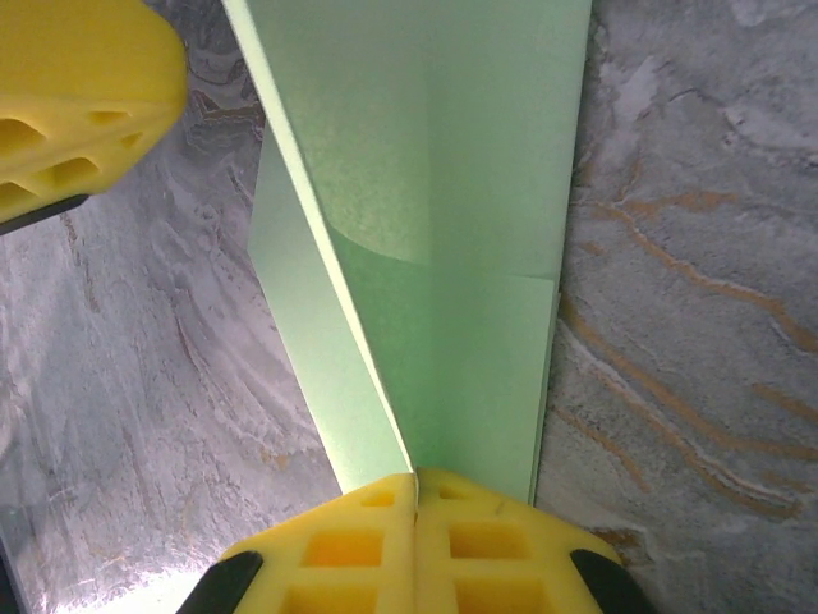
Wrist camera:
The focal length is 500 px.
Checking alignment with the paper at (486, 192): does the arm go left or right?
=> Right.
What's the distance to the paper at (486, 192) from the camera position? Use centimetres. Roughly is fine.
=> Roughly 9 centimetres.
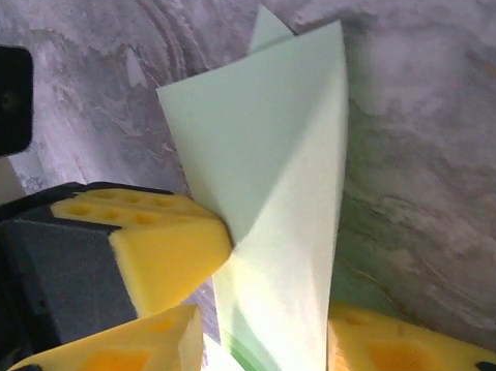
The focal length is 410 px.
What's the distance to the sheet at (279, 157) from the camera position? Use centimetres. Roughly is fine.
=> Roughly 11 centimetres.
